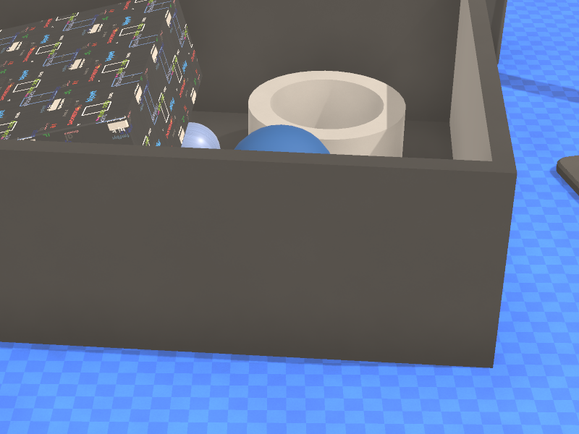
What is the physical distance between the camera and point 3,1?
897 millimetres

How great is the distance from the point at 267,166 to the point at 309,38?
11.56 inches

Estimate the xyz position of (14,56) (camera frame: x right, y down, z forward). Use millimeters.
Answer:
(-180, -106, 824)

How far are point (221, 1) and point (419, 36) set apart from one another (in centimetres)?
14.2

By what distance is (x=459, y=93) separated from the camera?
2.782 ft

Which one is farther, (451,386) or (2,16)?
(2,16)

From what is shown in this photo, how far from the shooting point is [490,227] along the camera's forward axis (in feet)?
2.072

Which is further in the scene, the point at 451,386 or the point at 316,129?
the point at 316,129

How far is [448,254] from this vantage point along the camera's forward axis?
2.104 feet

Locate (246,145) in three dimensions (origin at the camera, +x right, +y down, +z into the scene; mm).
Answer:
(-25, -42, 735)

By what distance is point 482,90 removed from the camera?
696 millimetres

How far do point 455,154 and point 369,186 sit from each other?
0.243 metres

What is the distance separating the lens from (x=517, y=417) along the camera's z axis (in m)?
0.642

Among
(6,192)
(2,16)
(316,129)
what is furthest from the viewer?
(2,16)

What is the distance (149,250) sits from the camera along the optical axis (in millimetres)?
652

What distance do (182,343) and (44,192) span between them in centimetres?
11.4

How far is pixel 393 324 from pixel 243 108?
12.16 inches

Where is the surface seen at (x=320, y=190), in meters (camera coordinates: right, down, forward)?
(0.016, -0.013, 0.627)

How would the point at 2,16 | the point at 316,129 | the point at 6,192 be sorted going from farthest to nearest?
the point at 2,16 > the point at 316,129 > the point at 6,192

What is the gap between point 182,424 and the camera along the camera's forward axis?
2.075 feet

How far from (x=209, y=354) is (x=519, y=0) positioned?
59.3 cm

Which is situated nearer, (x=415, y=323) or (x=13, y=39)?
(x=415, y=323)

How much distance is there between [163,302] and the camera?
66.9 cm
